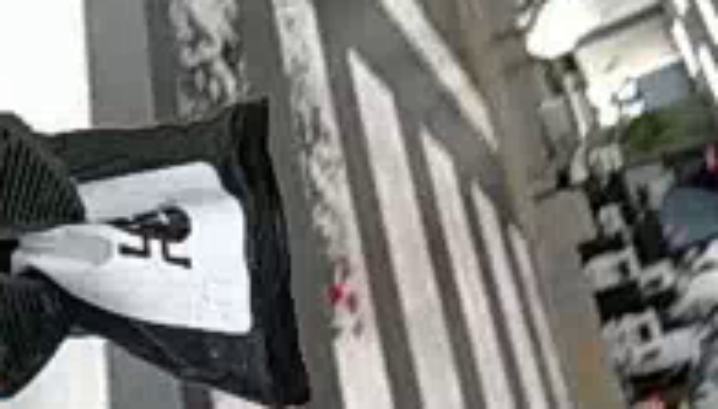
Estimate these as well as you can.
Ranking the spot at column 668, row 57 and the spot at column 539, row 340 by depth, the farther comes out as the spot at column 668, row 57.
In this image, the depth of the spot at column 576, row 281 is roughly six hundred forty-eight centimetres.
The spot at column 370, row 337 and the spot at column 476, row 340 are one hundred forty centimetres apart.
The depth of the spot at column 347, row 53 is three hundred eighty-five centimetres.
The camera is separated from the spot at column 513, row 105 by six hundred ninety-five centimetres.
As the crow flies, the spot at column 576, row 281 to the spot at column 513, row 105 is one hundred sixty-one centimetres.
